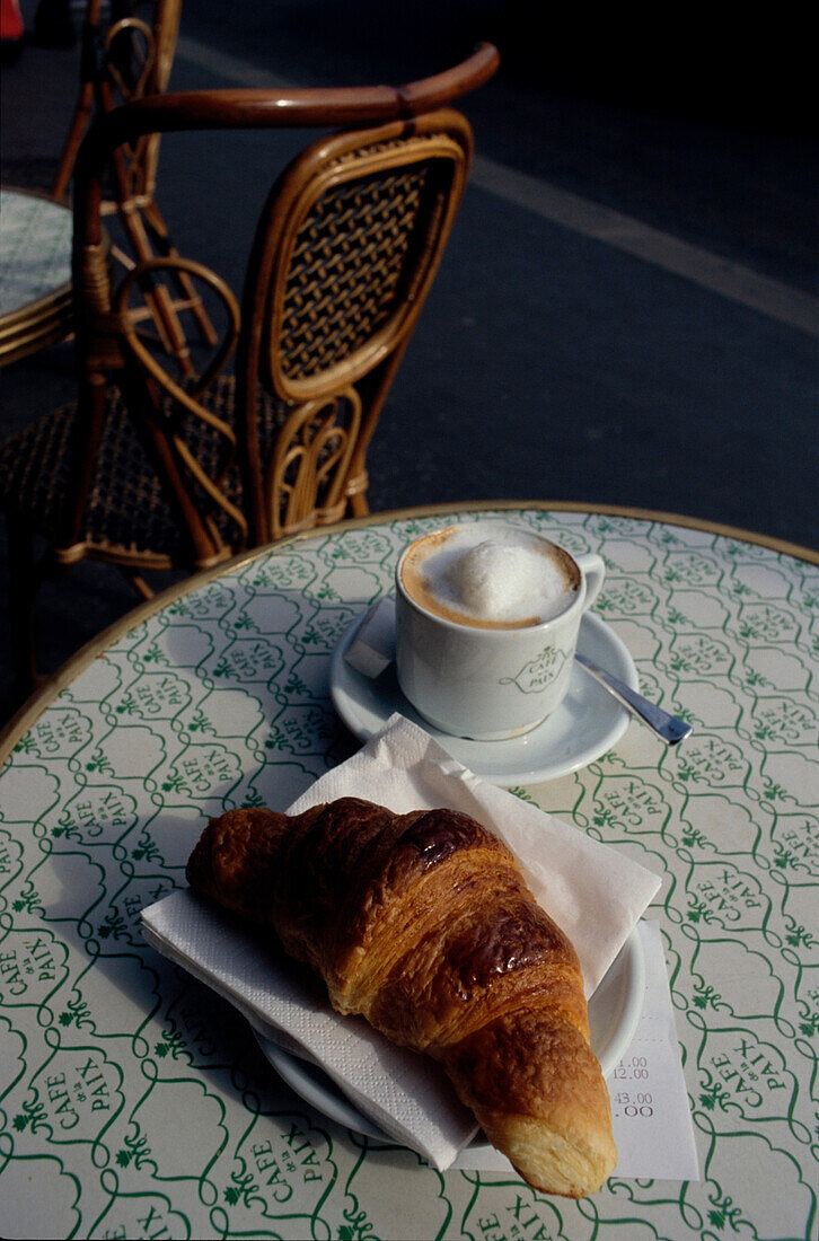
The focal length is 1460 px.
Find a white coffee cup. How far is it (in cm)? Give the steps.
Location: (487, 625)
Opposite edges: (456, 735), (522, 526)
Size in pixels = sqrt((522 - 456)^2 + (735 - 526)^2) = 219 px
Physical size: about 9.0 cm
Distance = focal length * physical size / size in pixels = 1460 * 9.0 / 219 = 60.0 cm
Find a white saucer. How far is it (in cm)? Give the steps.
Location: (600, 1020)
Opposite edges: (299, 1094), (642, 997)
Size in pixels = sqrt((642 - 299)^2 + (1094 - 997)^2) = 356 px
Physical size: about 11.9 cm
Distance = focal length * physical size / size in pixels = 1460 * 11.9 / 356 = 48.8 cm
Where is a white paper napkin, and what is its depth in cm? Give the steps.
Location: (351, 1043)
Opposite edges: (251, 1020), (582, 834)
Size in pixels = sqrt((582 - 251)^2 + (1020 - 834)^2) = 380 px
Physical size: about 13.4 cm
Distance = focal length * physical size / size in pixels = 1460 * 13.4 / 380 = 51.5 cm
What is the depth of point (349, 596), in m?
0.72
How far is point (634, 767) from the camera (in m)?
0.63
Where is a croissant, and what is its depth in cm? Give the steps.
Location: (432, 962)
Opposite edges: (243, 809), (615, 1149)
Size in pixels = sqrt((615 - 243)^2 + (1149 - 809)^2) = 504 px
Physical size: about 16.7 cm
Distance = focal length * physical size / size in pixels = 1460 * 16.7 / 504 = 48.4 cm
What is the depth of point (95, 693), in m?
0.65
